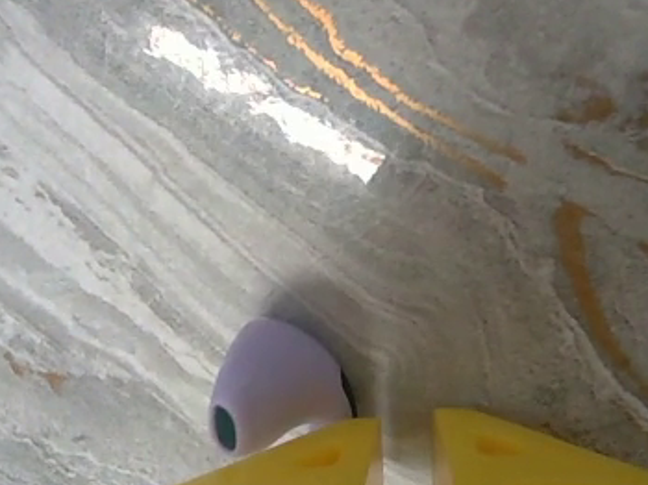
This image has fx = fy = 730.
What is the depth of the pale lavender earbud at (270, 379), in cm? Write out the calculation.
Physical size ≈ 1.6 cm
Edge pixels: (212, 401), (333, 357)
Size in the image = √((333 - 212)² + (401 - 357)²) = 129 px
Depth = focal length × physical size / size in the image = 730 × 1.6 / 129 = 9.1 cm
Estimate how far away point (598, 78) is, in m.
0.069
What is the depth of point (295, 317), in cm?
9.3
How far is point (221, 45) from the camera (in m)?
0.080
